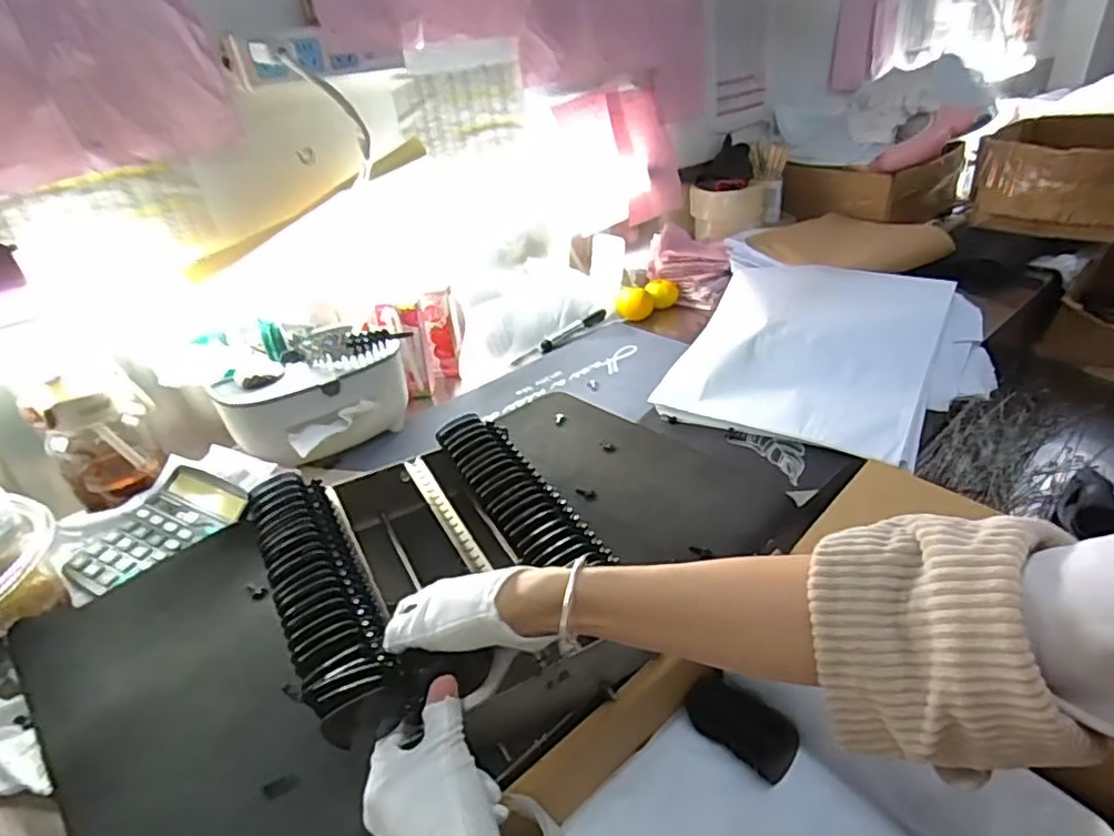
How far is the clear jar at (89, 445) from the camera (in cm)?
69.2
